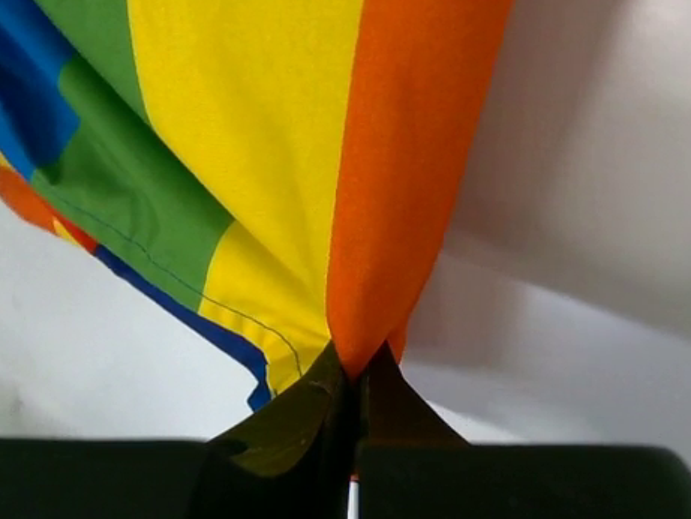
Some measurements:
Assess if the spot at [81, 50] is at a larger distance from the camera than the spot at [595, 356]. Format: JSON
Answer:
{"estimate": true}
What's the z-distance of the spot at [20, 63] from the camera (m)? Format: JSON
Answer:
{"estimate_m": 0.214}
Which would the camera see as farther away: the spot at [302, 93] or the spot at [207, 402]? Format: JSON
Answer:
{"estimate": "spot at [207, 402]"}
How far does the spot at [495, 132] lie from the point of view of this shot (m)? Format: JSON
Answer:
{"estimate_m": 0.141}
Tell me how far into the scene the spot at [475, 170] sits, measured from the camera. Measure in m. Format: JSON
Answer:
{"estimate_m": 0.148}
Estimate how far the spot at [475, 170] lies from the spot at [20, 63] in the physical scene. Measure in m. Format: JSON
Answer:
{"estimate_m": 0.168}
